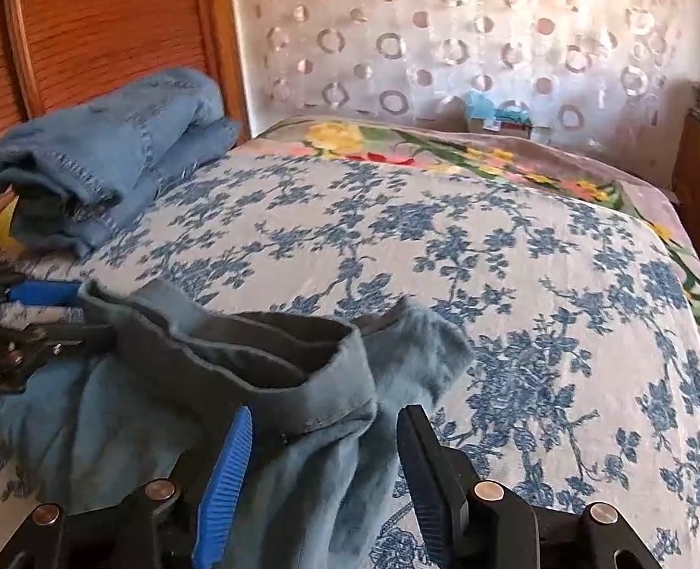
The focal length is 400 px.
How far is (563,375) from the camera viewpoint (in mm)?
199

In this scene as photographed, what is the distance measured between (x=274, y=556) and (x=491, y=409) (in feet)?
0.412

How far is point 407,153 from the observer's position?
1207mm

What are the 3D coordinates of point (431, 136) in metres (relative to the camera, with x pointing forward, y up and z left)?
(1.316, 0.516, -0.285)

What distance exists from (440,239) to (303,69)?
2.126 m

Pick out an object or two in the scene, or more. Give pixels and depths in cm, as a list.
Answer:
- floral bedspread [522,274]: 27.1 cm

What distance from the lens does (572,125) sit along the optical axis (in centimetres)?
170.4

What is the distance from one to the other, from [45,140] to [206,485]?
1.126 feet

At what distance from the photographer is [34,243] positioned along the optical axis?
0.303 metres

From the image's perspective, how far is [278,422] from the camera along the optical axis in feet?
0.468

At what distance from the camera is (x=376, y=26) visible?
177.6cm

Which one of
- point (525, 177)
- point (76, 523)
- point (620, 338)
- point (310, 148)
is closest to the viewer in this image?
point (76, 523)

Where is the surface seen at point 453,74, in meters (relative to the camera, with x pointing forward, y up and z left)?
(1.814, 1.081, -0.542)

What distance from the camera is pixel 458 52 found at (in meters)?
1.738

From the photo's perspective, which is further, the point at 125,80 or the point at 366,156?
the point at 366,156

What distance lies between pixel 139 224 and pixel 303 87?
205.9 centimetres

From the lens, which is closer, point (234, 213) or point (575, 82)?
point (234, 213)

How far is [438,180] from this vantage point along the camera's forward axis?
391 mm
